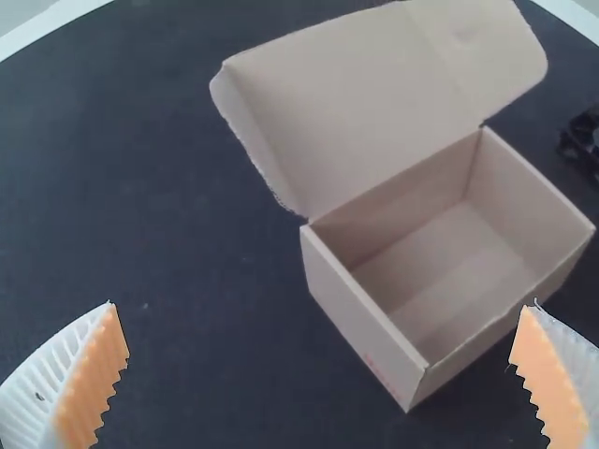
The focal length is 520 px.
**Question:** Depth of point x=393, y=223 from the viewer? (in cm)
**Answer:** approx. 40.0 centimeters

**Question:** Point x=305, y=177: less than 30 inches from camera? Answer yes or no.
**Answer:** yes

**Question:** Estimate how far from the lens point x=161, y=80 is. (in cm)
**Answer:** approx. 58.2 centimeters

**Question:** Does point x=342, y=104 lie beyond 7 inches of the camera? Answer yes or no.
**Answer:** yes

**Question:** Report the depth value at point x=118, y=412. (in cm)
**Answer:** approx. 34.8 centimeters

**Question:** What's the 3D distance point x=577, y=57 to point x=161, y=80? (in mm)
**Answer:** approx. 562 millimeters

